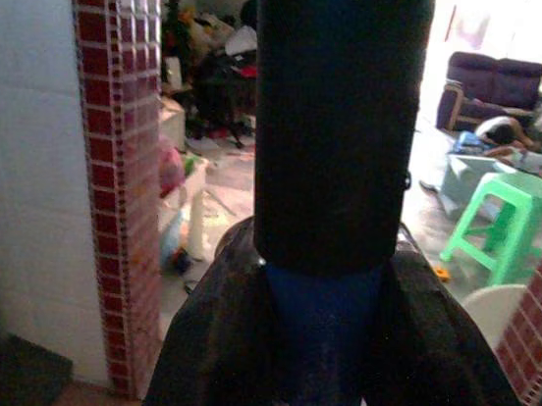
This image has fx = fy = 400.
**Question:** For this image, determine the depth of the spot at pixel (67, 403). In inches, please. Just the number.
**Answer:** 36.6

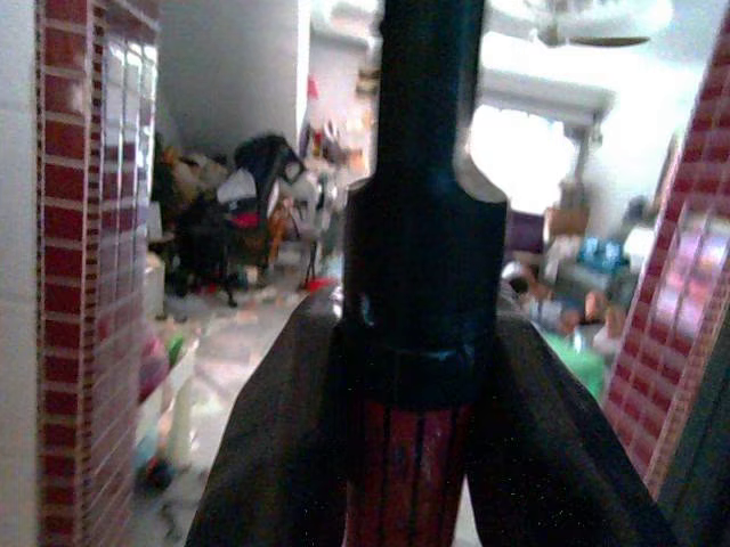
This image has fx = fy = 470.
**Question:** For this image, determine the depth of the spot at pixel (104, 351). In inches, please. Just the number.
**Answer:** 25.7

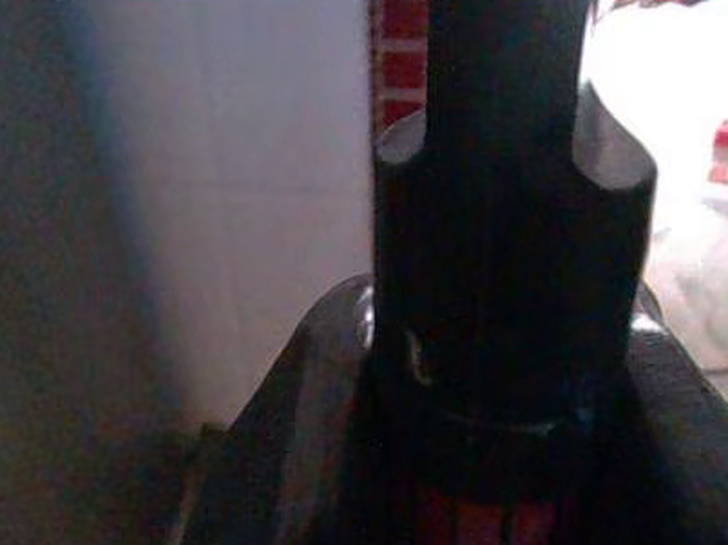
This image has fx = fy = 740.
**Question:** For this image, determine the depth of the spot at pixel (569, 357). In inches, please. Just the number.
**Answer:** 2.4

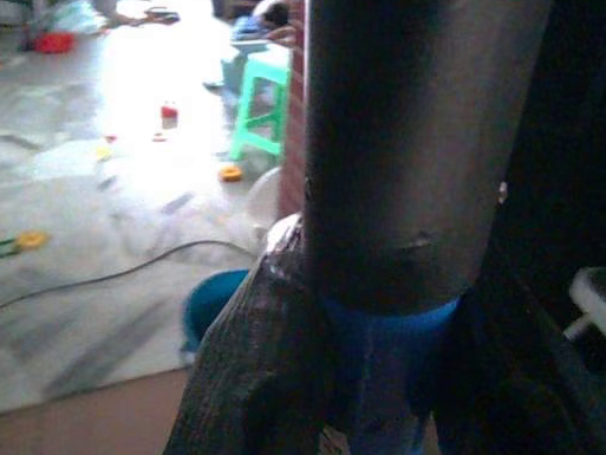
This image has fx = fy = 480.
**Question:** For this image, determine the depth of the spot at pixel (53, 397). In inches, please. Just the number.
**Answer:** 39.6

